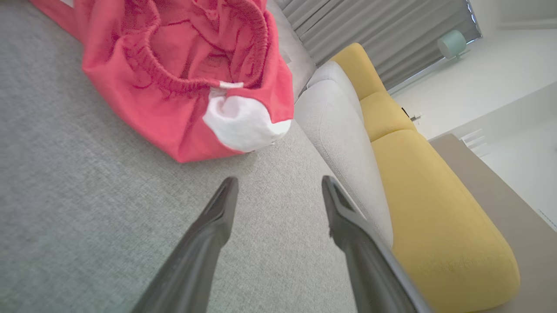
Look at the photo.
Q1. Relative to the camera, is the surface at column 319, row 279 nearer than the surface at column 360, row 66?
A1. Yes

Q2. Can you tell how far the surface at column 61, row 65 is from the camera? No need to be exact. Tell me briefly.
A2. Depth: 12cm.

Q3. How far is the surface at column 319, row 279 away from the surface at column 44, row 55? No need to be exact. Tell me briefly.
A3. It's about 28cm.

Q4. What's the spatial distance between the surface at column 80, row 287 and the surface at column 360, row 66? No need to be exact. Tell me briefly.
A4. The distance is about 287cm.

